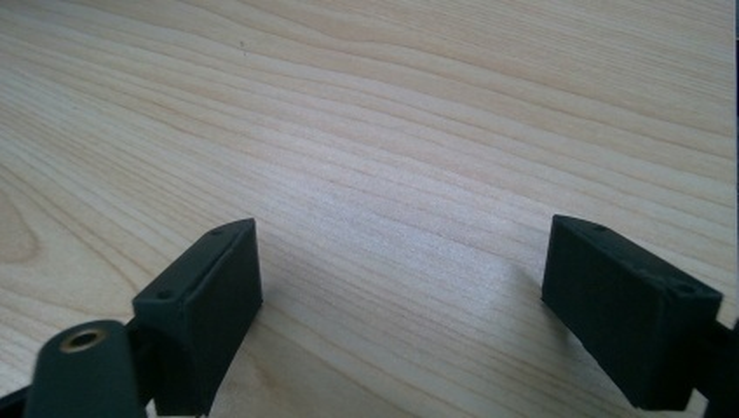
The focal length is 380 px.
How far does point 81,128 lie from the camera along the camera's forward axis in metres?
0.133

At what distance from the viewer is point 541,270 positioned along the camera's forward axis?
0.106 meters

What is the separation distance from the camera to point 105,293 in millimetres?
103

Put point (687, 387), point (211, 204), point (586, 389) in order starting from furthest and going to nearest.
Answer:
point (211, 204)
point (586, 389)
point (687, 387)

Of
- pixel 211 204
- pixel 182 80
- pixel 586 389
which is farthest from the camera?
pixel 182 80

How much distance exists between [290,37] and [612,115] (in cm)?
12.8

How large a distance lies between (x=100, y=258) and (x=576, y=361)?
132 millimetres

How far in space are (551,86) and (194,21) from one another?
0.494 feet

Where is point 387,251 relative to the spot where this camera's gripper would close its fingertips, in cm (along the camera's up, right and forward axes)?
(-0.6, -0.3, -0.4)

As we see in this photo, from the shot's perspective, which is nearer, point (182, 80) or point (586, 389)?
point (586, 389)

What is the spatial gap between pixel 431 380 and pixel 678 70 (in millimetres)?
152

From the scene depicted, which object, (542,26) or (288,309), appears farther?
(542,26)

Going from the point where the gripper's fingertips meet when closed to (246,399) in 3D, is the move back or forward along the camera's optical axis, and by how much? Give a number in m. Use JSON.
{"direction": "back", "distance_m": 0.022}

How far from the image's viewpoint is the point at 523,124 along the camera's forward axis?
13.3 cm

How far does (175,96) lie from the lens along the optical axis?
14.1 cm

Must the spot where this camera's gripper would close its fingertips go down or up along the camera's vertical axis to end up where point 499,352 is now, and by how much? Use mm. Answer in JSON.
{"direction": "down", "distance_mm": 30}

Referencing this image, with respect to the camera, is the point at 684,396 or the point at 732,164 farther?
the point at 732,164

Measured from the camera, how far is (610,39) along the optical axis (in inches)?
6.14

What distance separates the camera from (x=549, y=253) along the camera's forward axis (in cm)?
8.4

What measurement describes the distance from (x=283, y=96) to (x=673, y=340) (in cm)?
13.0

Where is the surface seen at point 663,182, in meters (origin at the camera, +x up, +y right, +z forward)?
(0.009, 0.094, 0.120)

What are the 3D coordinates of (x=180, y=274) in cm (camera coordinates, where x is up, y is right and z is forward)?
(-1.1, -3.2, 6.3)

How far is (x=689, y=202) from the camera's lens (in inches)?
4.57

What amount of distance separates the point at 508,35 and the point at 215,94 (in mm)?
120

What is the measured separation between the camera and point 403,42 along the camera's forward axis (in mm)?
155

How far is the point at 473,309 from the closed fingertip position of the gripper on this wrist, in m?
0.030

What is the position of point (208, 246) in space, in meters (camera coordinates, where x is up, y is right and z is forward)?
(-0.007, -0.031, 0.072)
